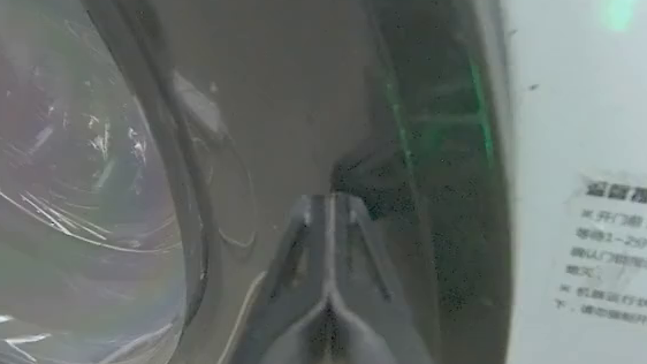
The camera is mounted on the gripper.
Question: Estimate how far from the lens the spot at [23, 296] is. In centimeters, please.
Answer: ~29 cm.

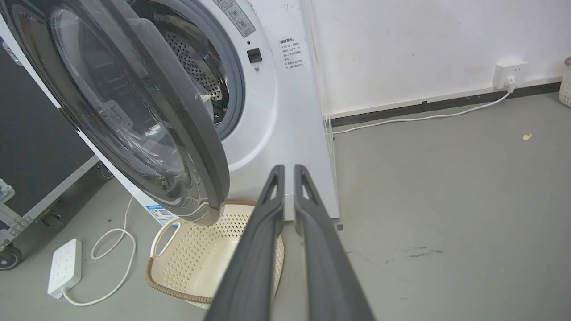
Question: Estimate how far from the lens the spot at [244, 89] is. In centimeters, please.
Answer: ~43 cm.

